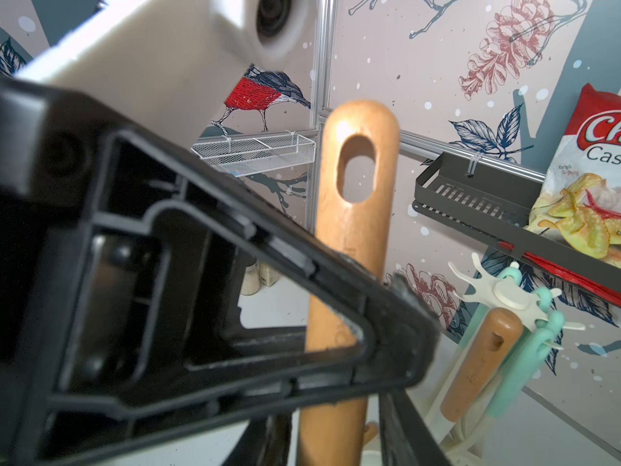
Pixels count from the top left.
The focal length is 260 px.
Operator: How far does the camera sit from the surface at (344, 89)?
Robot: 28.5 in.
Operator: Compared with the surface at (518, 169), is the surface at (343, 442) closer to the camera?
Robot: Yep.
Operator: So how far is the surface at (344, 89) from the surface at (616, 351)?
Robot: 32.2 in.
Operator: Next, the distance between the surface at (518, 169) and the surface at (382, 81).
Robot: 14.6 in.
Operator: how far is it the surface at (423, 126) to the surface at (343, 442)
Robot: 26.0 in.
